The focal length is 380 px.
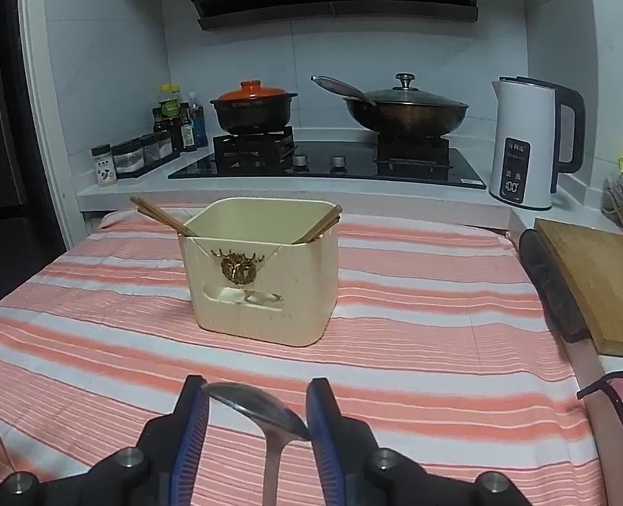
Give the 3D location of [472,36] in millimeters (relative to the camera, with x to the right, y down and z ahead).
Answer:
(545, -702, 993)

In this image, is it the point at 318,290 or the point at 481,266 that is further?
the point at 481,266

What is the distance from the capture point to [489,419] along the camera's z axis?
30.1cm

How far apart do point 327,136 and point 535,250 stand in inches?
34.72

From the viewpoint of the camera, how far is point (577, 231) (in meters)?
0.50

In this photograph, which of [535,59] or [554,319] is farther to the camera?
[535,59]

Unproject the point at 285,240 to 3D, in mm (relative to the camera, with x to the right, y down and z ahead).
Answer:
(-34, -16, 490)

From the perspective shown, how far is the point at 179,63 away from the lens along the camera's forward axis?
4.024 ft

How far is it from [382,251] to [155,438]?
1.816ft

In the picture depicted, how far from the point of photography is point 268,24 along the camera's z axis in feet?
3.66

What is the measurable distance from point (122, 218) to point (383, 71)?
913 millimetres

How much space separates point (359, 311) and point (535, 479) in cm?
28.9

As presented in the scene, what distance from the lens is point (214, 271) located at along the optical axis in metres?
0.39

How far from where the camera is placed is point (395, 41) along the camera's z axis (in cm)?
106.6

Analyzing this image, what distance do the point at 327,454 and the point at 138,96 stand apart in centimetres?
128.2

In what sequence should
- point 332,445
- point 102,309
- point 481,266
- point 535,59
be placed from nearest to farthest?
point 332,445 < point 102,309 < point 481,266 < point 535,59

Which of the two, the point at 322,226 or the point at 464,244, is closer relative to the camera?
the point at 322,226

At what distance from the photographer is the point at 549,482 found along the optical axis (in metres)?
0.23

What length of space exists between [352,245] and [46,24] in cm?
92.9

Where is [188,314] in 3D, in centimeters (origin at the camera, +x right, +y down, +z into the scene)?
(-16.1, 8.0, 47.1)

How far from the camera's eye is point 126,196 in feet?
2.71

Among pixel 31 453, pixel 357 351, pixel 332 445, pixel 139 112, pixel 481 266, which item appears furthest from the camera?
pixel 139 112

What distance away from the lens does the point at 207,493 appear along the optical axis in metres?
0.24
